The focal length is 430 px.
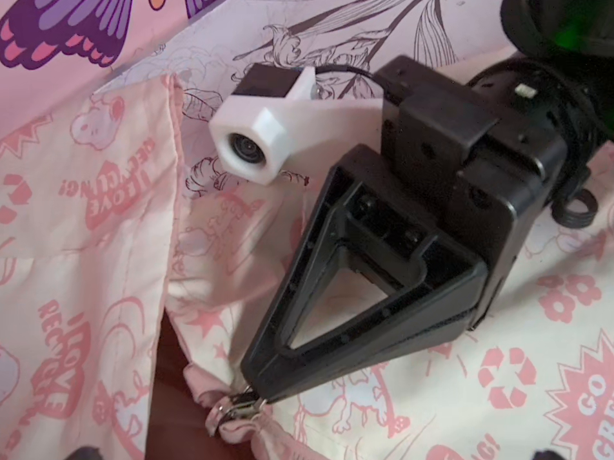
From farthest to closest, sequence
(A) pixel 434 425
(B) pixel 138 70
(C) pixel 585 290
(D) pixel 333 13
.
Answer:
(D) pixel 333 13, (B) pixel 138 70, (C) pixel 585 290, (A) pixel 434 425

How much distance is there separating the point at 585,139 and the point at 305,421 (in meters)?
0.157

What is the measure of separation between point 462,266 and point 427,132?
4.1 cm

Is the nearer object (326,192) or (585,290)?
(326,192)

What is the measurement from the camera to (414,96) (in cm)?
13.7

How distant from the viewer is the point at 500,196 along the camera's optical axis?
0.389ft

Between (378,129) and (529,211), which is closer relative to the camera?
(529,211)

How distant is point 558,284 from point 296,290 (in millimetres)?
157

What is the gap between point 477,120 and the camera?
129 mm

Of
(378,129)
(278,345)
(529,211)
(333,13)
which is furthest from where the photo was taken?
(333,13)

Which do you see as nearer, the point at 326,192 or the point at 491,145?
the point at 491,145

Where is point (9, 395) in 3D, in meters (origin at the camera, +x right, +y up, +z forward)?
(-0.140, -0.073, 0.209)

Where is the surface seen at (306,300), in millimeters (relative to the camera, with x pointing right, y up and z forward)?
(0, -24, 156)

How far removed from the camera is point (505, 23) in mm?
157

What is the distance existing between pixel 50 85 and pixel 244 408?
0.264 m

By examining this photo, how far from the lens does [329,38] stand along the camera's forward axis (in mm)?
353

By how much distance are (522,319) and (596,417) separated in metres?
0.054

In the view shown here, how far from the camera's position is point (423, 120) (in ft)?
0.434

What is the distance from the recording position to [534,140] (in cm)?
12.1

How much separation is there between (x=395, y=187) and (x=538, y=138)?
0.048 metres

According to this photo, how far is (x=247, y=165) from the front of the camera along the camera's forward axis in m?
0.212

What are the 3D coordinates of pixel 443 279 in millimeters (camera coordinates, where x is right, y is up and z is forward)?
(44, -15, 139)

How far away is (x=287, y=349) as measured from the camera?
0.474 feet
